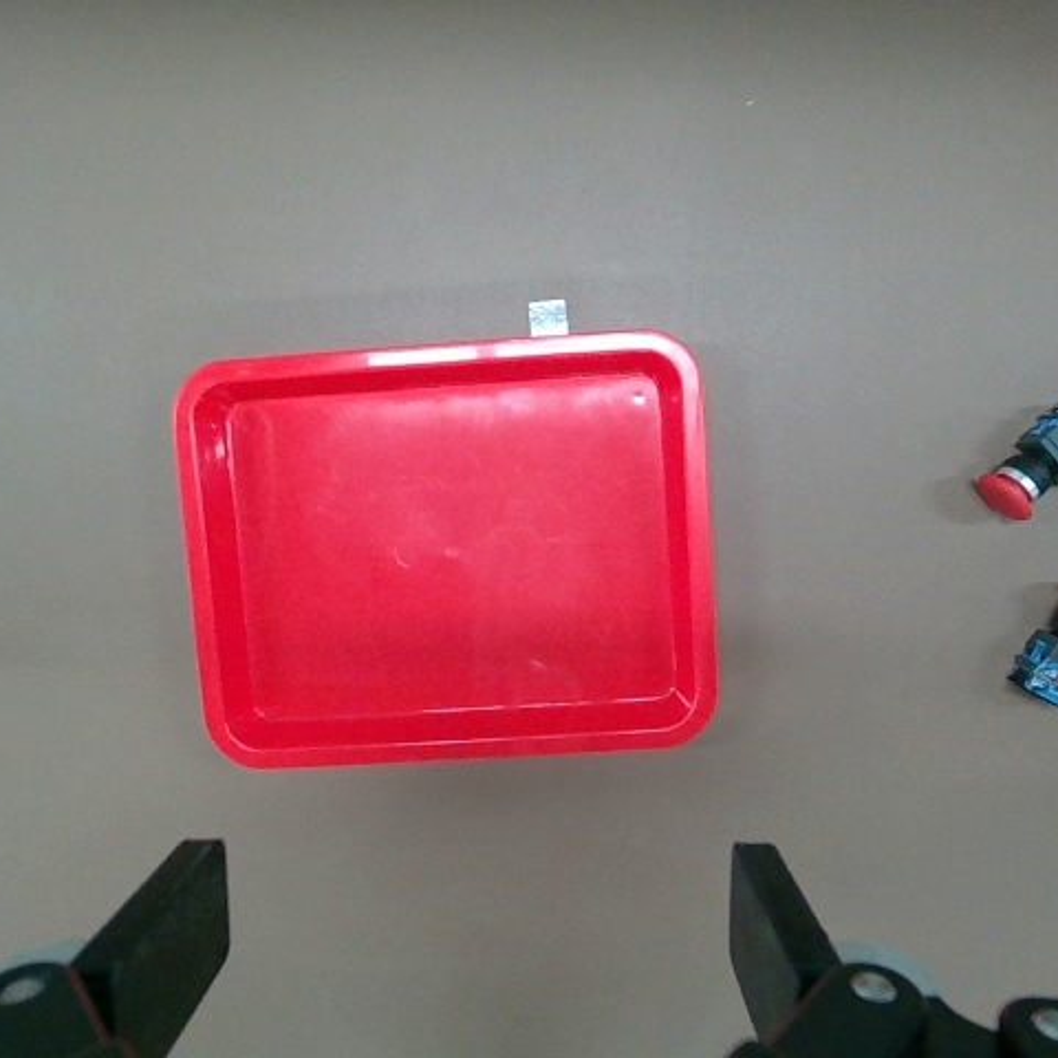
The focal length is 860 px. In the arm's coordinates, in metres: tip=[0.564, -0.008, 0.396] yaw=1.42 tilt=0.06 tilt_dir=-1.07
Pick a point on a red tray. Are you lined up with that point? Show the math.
Red tray: at (197, 554)
Spot straight below the gripper: (548, 557)
Error right in the image ≈ -0.223 m
Error up in the image ≈ 0.011 m
Image right, in the arm's axes = (cos(yaw), sin(yaw)) = (cos(1.42), sin(1.42)) = (0.150, 0.989)
Image up, in the arm's axes = (-sin(yaw), cos(yaw)) = (-0.989, 0.150)
Move = error right × image right + error up × image up = -0.223 × (0.150, 0.989) + 0.011 × (-0.989, 0.150) = (-0.044, -0.219) m
Goal = tip + move = (0.564, -0.008) + (-0.044, -0.219) = (0.520, -0.227) m
Length of the move = √((-0.044)² + (-0.219)²) = 0.223 m
Lined up (within 0.02 m)? 0.223 ≥ 0.02, so no
